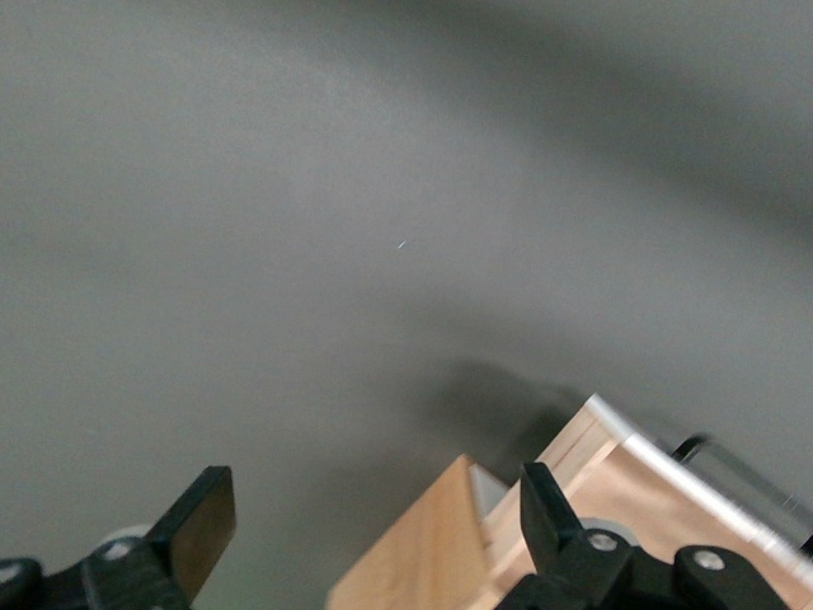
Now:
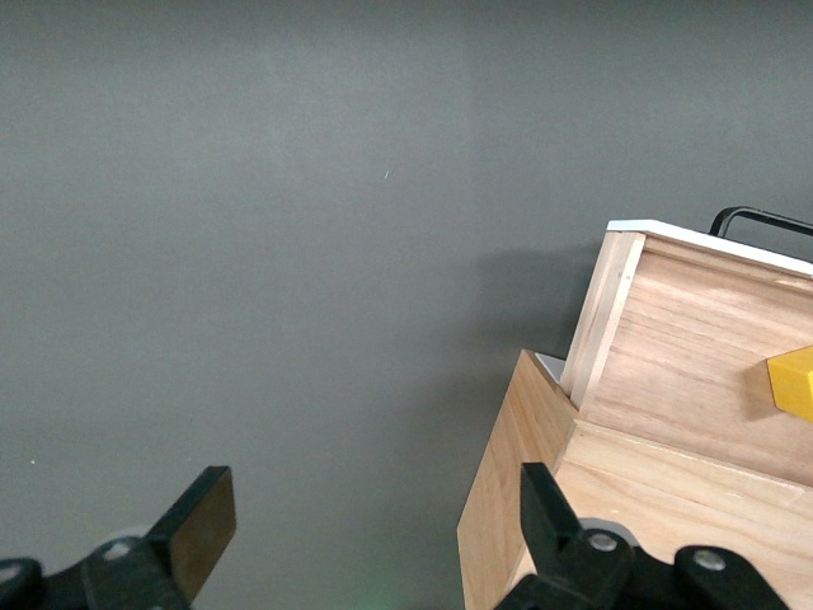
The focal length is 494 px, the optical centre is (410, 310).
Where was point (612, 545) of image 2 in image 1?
on the gripper
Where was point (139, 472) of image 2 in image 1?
[35, 423]
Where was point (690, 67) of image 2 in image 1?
[720, 266]
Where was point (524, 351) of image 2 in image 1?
[463, 456]
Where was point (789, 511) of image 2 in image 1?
out of view
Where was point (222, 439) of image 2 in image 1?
[136, 424]
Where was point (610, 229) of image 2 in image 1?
[588, 410]
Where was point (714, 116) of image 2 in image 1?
[722, 318]
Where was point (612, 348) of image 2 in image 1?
hidden
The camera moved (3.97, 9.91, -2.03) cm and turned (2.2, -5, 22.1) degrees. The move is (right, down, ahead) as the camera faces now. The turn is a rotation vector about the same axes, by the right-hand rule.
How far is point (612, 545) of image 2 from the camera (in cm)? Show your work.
Match in image 1: it moves with the camera, so can't triangulate
Depth by eye ~ 10.4 cm
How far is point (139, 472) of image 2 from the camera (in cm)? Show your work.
Match in image 1: (35, 423)
Lens distortion: small
With the camera's turn undone = (35, 423) rotated by (-2.2, 5, -22.1) degrees = (162, 556)
Parallax in y = 556 - 472 = 84 px
Pixels from centre = 556 - 310 = 246 px
Depth = (focal length * move down - pixels from centre * move ahead) / parallax = (494 * 9.91 - 246 * (-2.03)) / 84 = (4895.54 - (-499.38)) / 84 = 5394.92 / 84 = 64.2 cm
